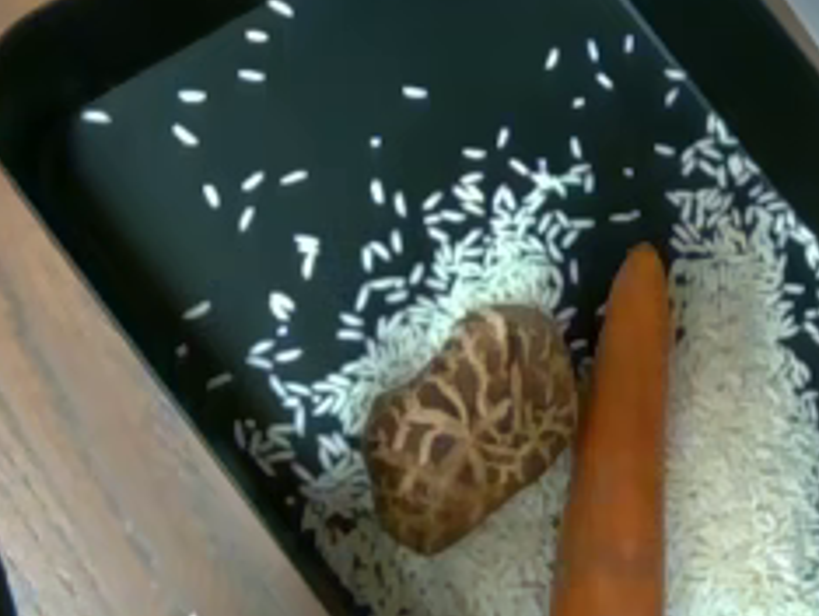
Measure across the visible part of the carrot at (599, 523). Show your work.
Physical size ~ 2.5 cm
Edges: (560, 522), (661, 527)
Size in pixels = sqrt((661 - 560)**2 + (527 - 522)**2) = 101 px
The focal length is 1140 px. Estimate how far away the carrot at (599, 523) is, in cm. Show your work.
Distance = focal length * physical size / size in pixels = 1140 * 2.5 / 101 = 28.2 cm
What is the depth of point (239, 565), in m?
0.273
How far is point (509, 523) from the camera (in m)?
0.288
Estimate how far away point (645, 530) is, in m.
0.277
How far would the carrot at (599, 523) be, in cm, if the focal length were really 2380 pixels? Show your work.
Distance = focal length * physical size / size in pixels = 2380 * 2.5 / 101 = 58.9 cm
